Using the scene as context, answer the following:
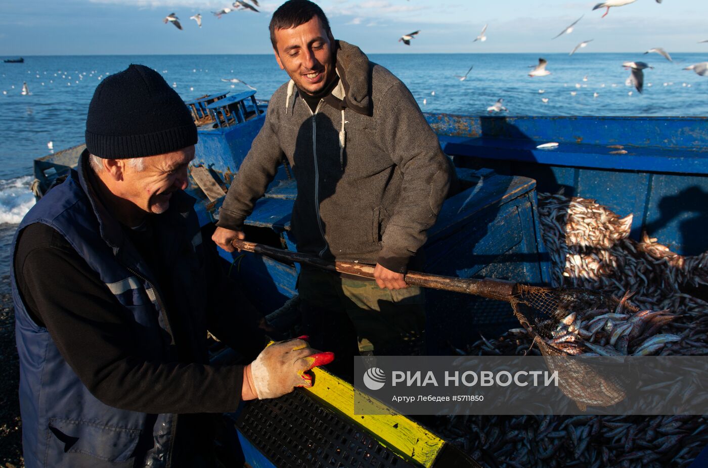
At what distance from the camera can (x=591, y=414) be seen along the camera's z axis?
3.42m

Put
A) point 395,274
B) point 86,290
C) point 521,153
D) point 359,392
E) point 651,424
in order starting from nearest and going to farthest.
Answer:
1. point 86,290
2. point 359,392
3. point 395,274
4. point 651,424
5. point 521,153

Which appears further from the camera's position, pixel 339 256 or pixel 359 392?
pixel 339 256

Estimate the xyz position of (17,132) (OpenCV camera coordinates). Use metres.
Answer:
(-20.33, -6.15, 27.30)

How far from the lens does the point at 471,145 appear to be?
6449 millimetres

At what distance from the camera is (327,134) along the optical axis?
2.82 meters

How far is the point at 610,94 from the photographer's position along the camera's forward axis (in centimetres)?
3622

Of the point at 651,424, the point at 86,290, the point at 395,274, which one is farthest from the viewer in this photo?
the point at 651,424

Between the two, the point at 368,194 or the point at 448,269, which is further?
the point at 448,269

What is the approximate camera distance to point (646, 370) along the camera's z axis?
350 cm

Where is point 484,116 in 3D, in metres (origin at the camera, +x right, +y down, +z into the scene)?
(2.05, -1.85, 7.10)

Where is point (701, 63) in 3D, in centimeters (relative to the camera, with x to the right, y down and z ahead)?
(525, -258, 684)

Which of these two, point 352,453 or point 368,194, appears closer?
point 352,453

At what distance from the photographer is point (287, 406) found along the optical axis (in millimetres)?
2170

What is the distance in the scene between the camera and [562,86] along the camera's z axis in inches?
1729

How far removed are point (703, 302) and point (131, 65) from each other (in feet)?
17.9

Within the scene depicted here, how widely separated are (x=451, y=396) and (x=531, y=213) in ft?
6.48

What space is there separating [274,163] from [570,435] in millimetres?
3015

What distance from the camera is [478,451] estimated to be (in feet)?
11.0

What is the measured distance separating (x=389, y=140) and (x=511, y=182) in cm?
219

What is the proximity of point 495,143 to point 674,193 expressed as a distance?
2.25m

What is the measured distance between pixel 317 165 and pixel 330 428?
5.30ft

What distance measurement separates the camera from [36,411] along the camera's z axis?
1.77m
